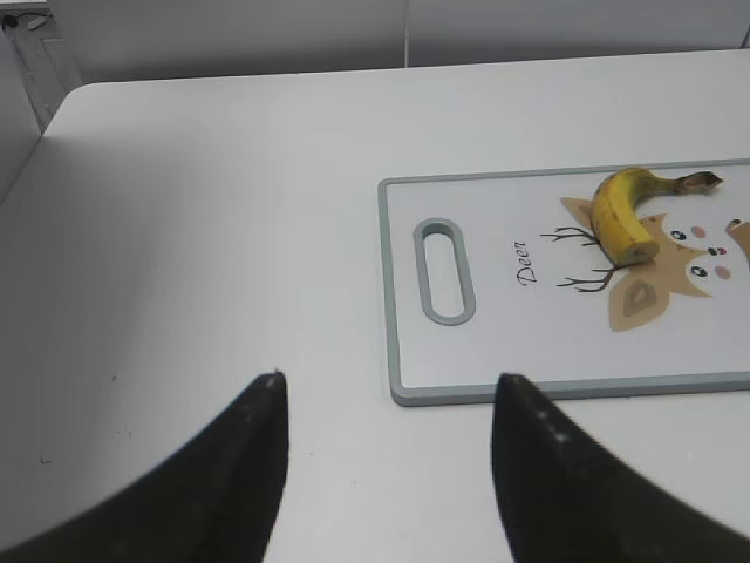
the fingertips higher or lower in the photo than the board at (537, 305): Lower
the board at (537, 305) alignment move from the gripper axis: Right: 4.5 in, then down: 4.2 in
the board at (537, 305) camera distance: 16.9 in
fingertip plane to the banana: 12.1 in
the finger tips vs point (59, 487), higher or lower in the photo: Higher
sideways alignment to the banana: Right: 7.2 in
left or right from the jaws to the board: Right
